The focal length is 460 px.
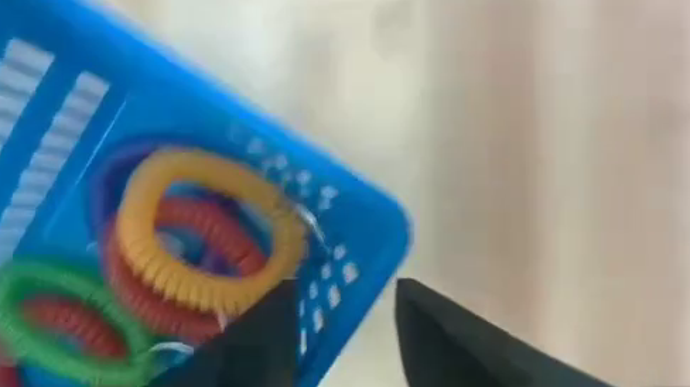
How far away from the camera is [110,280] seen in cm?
12.2

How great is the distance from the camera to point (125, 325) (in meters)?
0.13

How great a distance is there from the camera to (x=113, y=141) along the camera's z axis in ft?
0.45

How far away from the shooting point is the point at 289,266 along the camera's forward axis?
4.62 inches

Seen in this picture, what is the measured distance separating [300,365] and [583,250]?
0.10 meters

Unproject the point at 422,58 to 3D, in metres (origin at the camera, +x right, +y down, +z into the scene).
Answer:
(0.024, -0.043, 0.150)

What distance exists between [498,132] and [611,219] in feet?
0.14

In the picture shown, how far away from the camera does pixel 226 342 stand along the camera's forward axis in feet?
0.23

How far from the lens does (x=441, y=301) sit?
0.302 ft

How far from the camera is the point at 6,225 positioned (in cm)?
13.1

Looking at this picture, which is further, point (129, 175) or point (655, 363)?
point (655, 363)

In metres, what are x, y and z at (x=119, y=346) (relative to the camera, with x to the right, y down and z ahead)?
(-0.067, 0.046, 0.129)

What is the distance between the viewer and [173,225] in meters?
0.12

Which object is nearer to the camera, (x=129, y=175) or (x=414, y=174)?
(x=129, y=175)

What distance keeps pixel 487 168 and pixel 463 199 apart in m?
0.01

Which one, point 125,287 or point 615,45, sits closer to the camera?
point 125,287

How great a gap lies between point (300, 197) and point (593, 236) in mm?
94

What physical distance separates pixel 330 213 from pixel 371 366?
2.40 inches

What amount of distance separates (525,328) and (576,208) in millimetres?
41

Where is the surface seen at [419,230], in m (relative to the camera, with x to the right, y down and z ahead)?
(0.024, 0.012, 0.150)

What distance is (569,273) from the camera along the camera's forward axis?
14.8 cm
